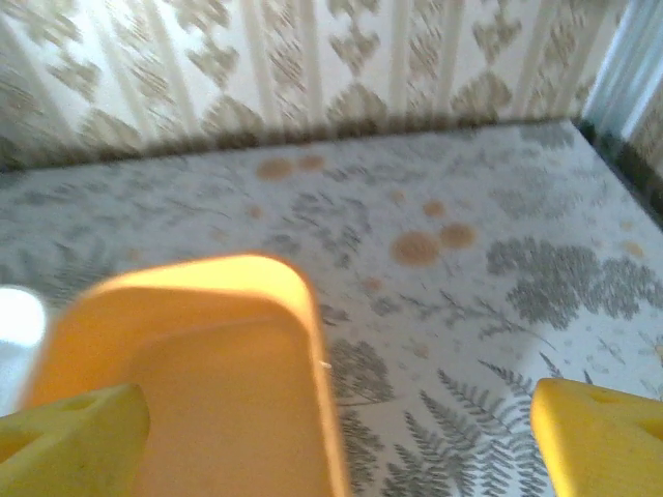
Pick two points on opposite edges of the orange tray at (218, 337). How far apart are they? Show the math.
Actual size ≈ 16.2 cm
Edge pixels: (33, 375), (328, 375)
Size in pixels = 328 - 33 = 295 px
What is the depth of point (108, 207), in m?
0.411
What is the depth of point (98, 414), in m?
0.076
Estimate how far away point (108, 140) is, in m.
0.459
